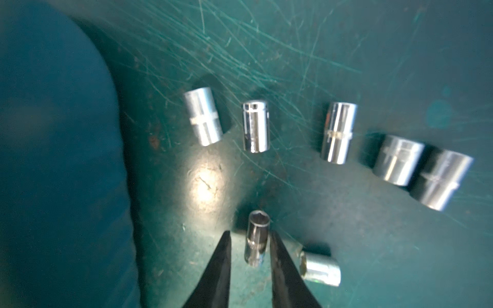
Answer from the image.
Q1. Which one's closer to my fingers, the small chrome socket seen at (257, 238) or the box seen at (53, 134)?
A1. It's the small chrome socket that's closer.

